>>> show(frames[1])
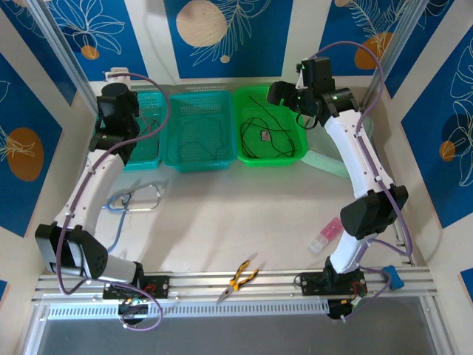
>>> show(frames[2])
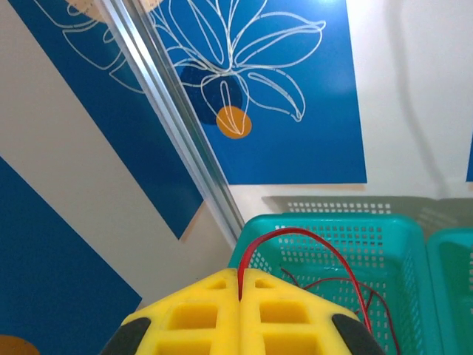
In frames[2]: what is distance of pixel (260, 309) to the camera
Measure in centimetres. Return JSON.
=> {"result_cm": 6.8}
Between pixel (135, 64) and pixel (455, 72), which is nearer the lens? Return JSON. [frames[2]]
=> {"result": "pixel (455, 72)"}
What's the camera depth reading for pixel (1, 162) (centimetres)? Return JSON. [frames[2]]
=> {"result_cm": 27.7}
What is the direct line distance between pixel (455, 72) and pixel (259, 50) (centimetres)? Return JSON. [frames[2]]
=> {"result_cm": 22.4}
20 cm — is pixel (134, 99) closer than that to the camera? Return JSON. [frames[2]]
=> {"result": false}
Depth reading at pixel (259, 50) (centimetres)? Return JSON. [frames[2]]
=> {"result_cm": 37.5}
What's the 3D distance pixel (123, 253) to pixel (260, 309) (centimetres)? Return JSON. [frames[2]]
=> {"result_cm": 37.3}
